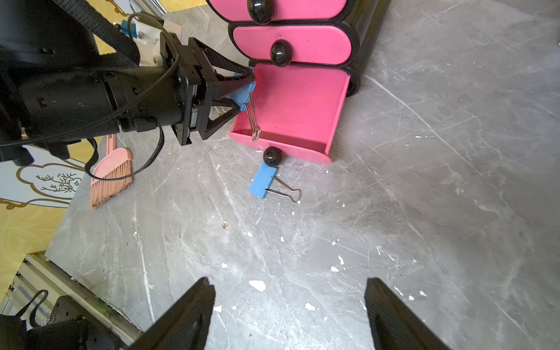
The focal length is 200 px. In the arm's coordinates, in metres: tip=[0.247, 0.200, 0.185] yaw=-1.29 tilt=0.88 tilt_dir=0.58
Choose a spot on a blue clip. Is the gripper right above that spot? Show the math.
Blue clip: at (265, 175)
Spot straight below the gripper: (333, 268)
Error right in the picture ≈ -0.096 m
Error up in the picture ≈ 0.126 m
Picture right, in the arm's axes = (cos(yaw), sin(yaw)) = (cos(-1.29), sin(-1.29)) = (0.277, -0.961)
Picture up, in the arm's axes = (-sin(yaw), cos(yaw)) = (0.961, 0.277)
Move = error right × picture right + error up × picture up = -0.096 × (0.277, -0.961) + 0.126 × (0.961, 0.277) = (0.094, 0.127) m
New position = tip + move = (0.247, 0.200) + (0.094, 0.127) = (0.341, 0.327) m
Distance to move = √(0.094² + 0.127²) = 0.158 m
Lined up (within 0.02 m)? 0.158 ≥ 0.02, so no
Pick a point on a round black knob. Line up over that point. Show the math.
Round black knob: at (281, 50)
Spot straight below the gripper: (333, 268)
Error right in the picture ≈ -0.035 m
Error up in the picture ≈ 0.246 m
Picture right, in the arm's axes = (cos(yaw), sin(yaw)) = (cos(-1.29), sin(-1.29)) = (0.277, -0.961)
Picture up, in the arm's axes = (-sin(yaw), cos(yaw)) = (0.961, 0.277)
Move = error right × picture right + error up × picture up = -0.035 × (0.277, -0.961) + 0.246 × (0.961, 0.277) = (0.227, 0.102) m
New position = tip + move = (0.247, 0.200) + (0.227, 0.102) = (0.474, 0.302) m
Distance to move = √(0.227² + 0.102²) = 0.249 m
Already lined up (within 0.02 m)? 0.249 ≥ 0.02, so no
